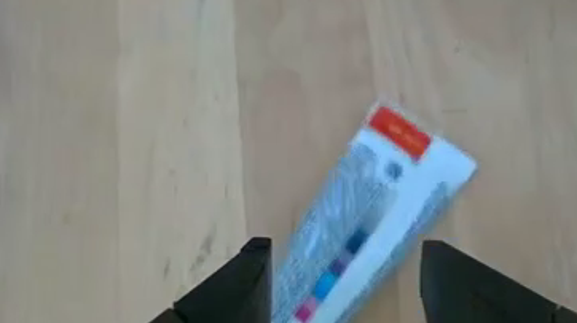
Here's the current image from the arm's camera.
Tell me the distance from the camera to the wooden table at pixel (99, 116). 19 centimetres
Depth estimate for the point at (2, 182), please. 20 centimetres
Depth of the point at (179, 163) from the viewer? 18 centimetres
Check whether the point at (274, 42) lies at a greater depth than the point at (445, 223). yep
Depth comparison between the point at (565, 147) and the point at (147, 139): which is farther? the point at (147, 139)
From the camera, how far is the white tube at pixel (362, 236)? 15 centimetres
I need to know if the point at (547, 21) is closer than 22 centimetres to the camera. yep
